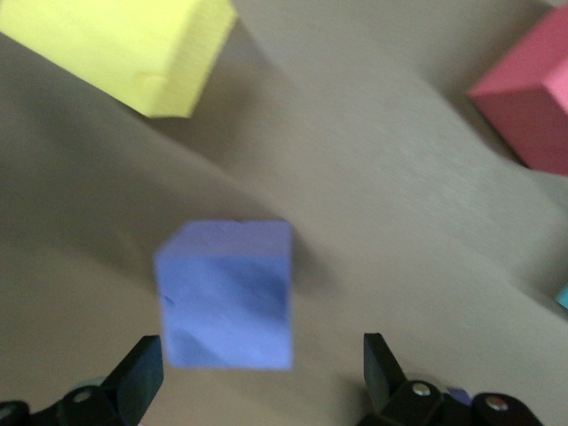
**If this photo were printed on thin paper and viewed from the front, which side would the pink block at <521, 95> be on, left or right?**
right

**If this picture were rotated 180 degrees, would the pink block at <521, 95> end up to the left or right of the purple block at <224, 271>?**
left

